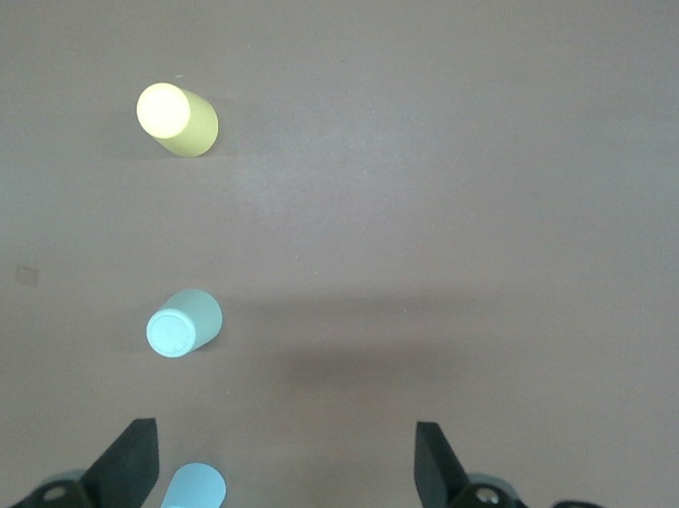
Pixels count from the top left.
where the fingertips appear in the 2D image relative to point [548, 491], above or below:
above
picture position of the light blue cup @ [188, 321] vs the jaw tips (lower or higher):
higher
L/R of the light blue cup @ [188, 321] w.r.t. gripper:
left
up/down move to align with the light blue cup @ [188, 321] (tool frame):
3 cm down
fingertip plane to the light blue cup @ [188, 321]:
32 cm
